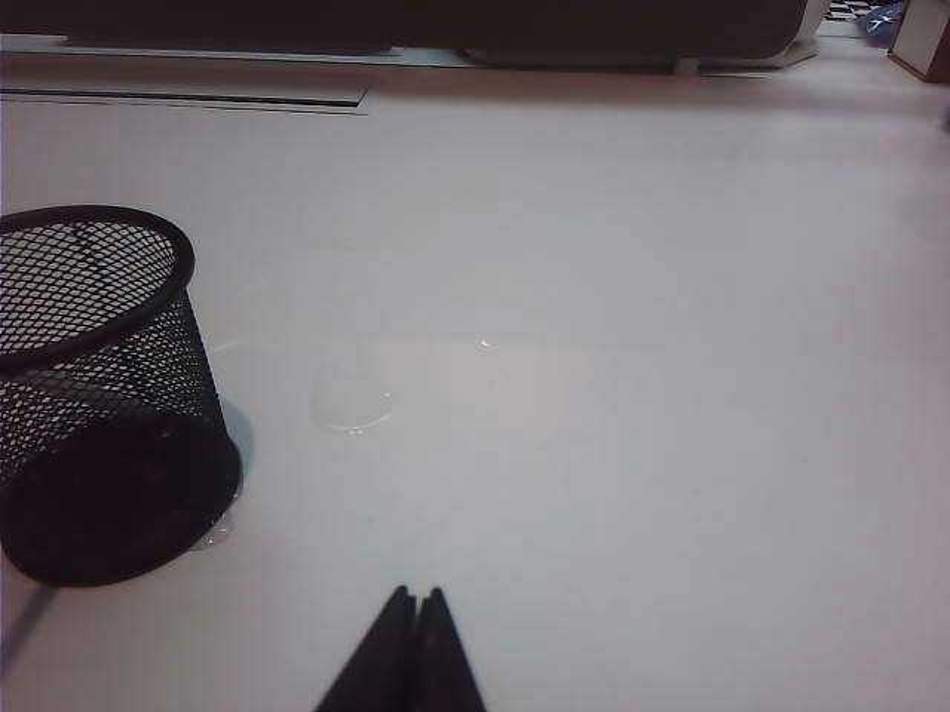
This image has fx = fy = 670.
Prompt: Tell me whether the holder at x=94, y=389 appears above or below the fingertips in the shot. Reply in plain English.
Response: The holder at x=94, y=389 appears above the fingertips in the shot.

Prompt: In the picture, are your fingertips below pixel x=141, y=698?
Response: No.

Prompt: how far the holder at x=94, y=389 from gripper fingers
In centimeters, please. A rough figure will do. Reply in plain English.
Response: The holder at x=94, y=389 lies roughly 15 centimeters from the fingertips.

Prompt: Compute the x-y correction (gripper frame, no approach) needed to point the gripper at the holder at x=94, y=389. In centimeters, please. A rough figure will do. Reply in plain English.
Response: To center the holder at x=94, y=389 on the tool axis, the gripper moves 11 centimeters to the left and 3 centimeters down.

